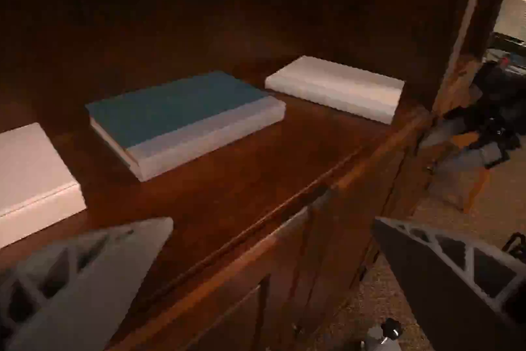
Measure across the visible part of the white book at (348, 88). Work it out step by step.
Physical size ≈ 23.6 cm
Edge pixels: (280, 69), (397, 103)
Size in the image = √((397 - 280)² + (103 - 69)²) = 122 px
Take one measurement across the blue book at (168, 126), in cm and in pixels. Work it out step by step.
Physical size ≈ 24.8 cm
Edge pixels: (108, 144), (274, 97)
Size in the image = √((274 - 108)² + (144 - 97)²) = 173 px
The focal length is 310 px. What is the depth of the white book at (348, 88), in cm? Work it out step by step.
Depth = focal length × physical size / size in the image = 310 × 23.6 / 122 = 60.0 cm
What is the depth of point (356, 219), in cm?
54.9
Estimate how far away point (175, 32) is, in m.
0.473
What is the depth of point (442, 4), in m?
0.560
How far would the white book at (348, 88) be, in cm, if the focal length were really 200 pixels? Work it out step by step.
Depth = focal length × physical size / size in the image = 200 × 23.6 / 122 = 38.7 cm
